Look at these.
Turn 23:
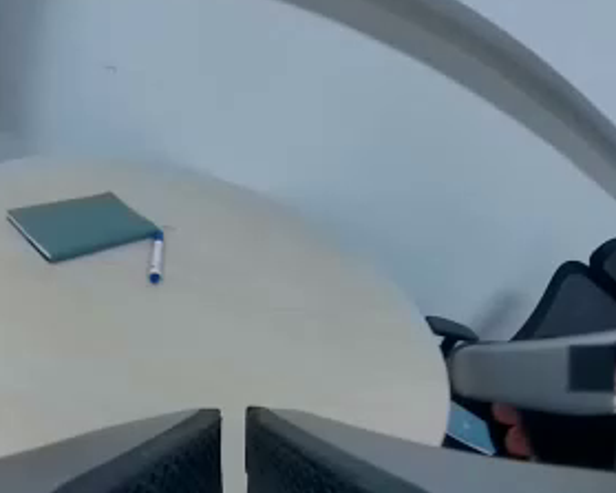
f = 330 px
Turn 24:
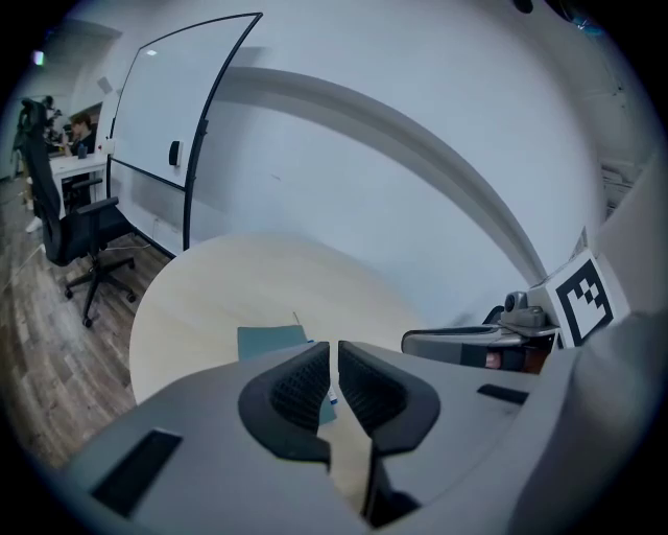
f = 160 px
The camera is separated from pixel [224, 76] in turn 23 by 997mm.
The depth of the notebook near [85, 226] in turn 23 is 493mm.
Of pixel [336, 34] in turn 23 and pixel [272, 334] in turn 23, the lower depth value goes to pixel [272, 334] in turn 23.
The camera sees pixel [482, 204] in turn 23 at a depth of 1288mm.
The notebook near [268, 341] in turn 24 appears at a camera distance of 320mm.
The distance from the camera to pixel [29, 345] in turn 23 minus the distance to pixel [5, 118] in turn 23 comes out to -635mm.
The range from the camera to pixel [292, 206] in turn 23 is 1195mm.
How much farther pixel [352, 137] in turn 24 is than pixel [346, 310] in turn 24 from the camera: 171mm.
